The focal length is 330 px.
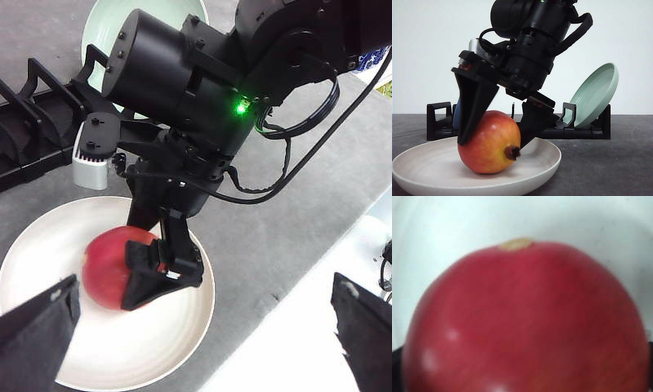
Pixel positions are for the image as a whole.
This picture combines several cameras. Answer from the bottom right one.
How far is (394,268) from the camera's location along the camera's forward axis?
0.160 m

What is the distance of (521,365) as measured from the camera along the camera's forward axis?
0.079m

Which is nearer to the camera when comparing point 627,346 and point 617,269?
point 627,346

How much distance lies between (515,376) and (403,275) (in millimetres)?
104

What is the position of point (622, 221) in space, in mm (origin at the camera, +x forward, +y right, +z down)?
(130, 40, -29)

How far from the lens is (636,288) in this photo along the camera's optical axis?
13.3 centimetres

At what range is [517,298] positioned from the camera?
0.084 metres

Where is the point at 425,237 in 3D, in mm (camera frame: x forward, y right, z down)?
(156, -45, -27)

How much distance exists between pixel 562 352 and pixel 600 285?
0.073 ft

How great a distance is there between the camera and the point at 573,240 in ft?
0.452

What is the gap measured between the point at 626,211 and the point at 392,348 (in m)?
0.126

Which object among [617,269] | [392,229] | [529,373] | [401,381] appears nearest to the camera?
[529,373]

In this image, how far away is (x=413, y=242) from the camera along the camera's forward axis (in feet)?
0.514

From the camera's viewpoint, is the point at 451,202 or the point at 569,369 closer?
the point at 569,369

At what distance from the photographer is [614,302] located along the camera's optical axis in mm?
90

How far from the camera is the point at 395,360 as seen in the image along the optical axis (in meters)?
0.111

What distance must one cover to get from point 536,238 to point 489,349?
7.4cm
